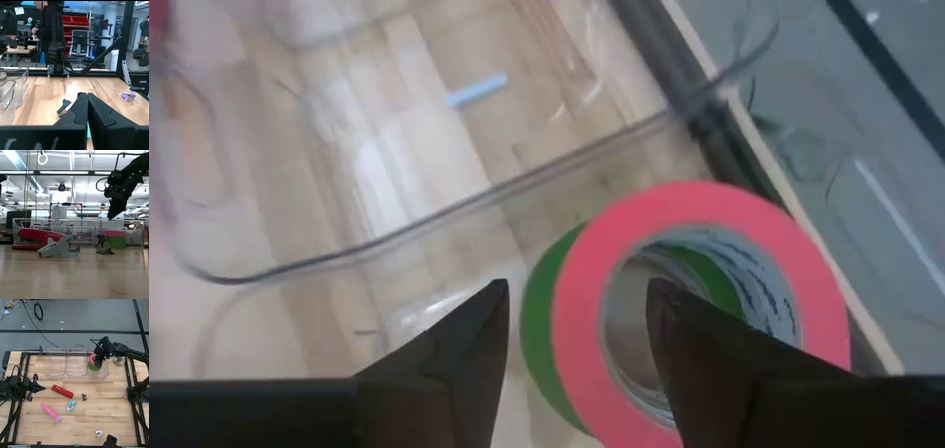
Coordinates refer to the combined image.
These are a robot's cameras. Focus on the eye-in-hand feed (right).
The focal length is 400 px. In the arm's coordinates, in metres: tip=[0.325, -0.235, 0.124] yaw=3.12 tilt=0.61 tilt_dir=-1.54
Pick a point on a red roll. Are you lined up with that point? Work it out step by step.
Red roll: pixel (708, 210)
Where the gripper would land, going straight down: (575, 308)
Error right in the image ≈ 0.058 m
Error up in the image ≈ 0.041 m
Image right, in the arm's axes = (cos(yaw), sin(yaw)) = (cos(3.12), sin(3.12)) = (-1.000, 0.022)
Image up, in the arm's axes = (-sin(yaw), cos(yaw)) = (-0.022, -1.000)
Move = error right · image right + error up · image up = 0.058 · (-1.000, 0.022) + 0.041 · (-0.022, -1.000) = (-0.059, -0.040) m
New position = tip + move = (0.325, -0.235) + (-0.059, -0.040) = (0.266, -0.275) m
Distance to move = √((-0.059)² + (-0.040)²) = 0.071 m
Lined up (within 0.02 m)? 0.071 ≥ 0.02, so no
